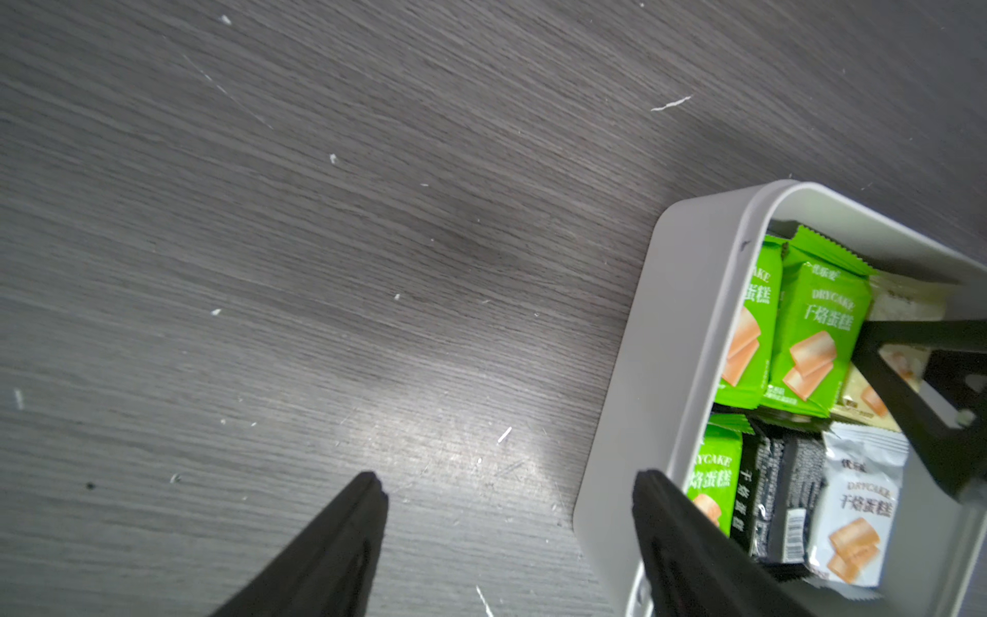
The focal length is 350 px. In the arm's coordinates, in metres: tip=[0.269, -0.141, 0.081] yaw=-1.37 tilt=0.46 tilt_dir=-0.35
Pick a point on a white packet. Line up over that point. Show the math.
White packet: at (865, 451)
Where the gripper would land: (460, 403)
Gap right in the picture ~ 0.209 m
Gap up in the picture ~ -0.032 m
Picture right, in the arm's axes = (cos(yaw), sin(yaw)) = (cos(-1.37), sin(-1.37)) = (0.199, -0.980)
Picture up, in the arm's axes = (-sin(yaw), cos(yaw)) = (0.980, 0.199)
Move = gap right * picture right + gap up * picture up = 0.209 * (0.199, -0.980) + (-0.032) * (0.980, 0.199) = (0.010, -0.211) m
Goal = tip + move = (0.269, -0.141) + (0.010, -0.211) = (0.279, -0.352) m
Distance to move = sqrt(0.010**2 + (-0.211)**2) = 0.211 m
Lined up to begin with (within 0.02 m)? 0.211 >= 0.02, so no
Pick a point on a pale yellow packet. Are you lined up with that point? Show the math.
Pale yellow packet: at (906, 298)
Where the gripper would land: (460, 403)
Gap right in the picture ~ 0.214 m
Gap up in the picture ~ 0.044 m
Picture right, in the arm's axes = (cos(yaw), sin(yaw)) = (cos(-1.37), sin(-1.37)) = (0.199, -0.980)
Picture up, in the arm's axes = (-sin(yaw), cos(yaw)) = (0.980, 0.199)
Move = gap right * picture right + gap up * picture up = 0.214 * (0.199, -0.980) + 0.044 * (0.980, 0.199) = (0.086, -0.201) m
Goal = tip + move = (0.269, -0.141) + (0.086, -0.201) = (0.355, -0.342) m
Distance to move = sqrt(0.086**2 + (-0.201)**2) = 0.219 m
Lined up (within 0.02 m)? 0.219 >= 0.02, so no
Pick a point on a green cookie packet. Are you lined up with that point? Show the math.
Green cookie packet: at (711, 491)
Where the gripper would land: (460, 403)
Gap right in the picture ~ 0.107 m
Gap up in the picture ~ -0.036 m
Picture right, in the arm's axes = (cos(yaw), sin(yaw)) = (cos(-1.37), sin(-1.37)) = (0.199, -0.980)
Picture up, in the arm's axes = (-sin(yaw), cos(yaw)) = (0.980, 0.199)
Move = gap right * picture right + gap up * picture up = 0.107 * (0.199, -0.980) + (-0.036) * (0.980, 0.199) = (-0.014, -0.112) m
Goal = tip + move = (0.269, -0.141) + (-0.014, -0.112) = (0.255, -0.253) m
Distance to move = sqrt((-0.014)**2 + (-0.112)**2) = 0.113 m
Lined up (within 0.02 m)? 0.113 >= 0.02, so no
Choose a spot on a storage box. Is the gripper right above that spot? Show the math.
Storage box: at (711, 230)
Where the gripper would land: (460, 403)
Gap right in the picture ~ 0.096 m
Gap up in the picture ~ 0.072 m
Picture right, in the arm's axes = (cos(yaw), sin(yaw)) = (cos(-1.37), sin(-1.37)) = (0.199, -0.980)
Picture up, in the arm's axes = (-sin(yaw), cos(yaw)) = (0.980, 0.199)
Move = gap right * picture right + gap up * picture up = 0.096 * (0.199, -0.980) + 0.072 * (0.980, 0.199) = (0.090, -0.080) m
Goal = tip + move = (0.269, -0.141) + (0.090, -0.080) = (0.359, -0.221) m
Distance to move = sqrt(0.090**2 + (-0.080)**2) = 0.120 m
Lined up (within 0.02 m)? 0.120 >= 0.02, so no
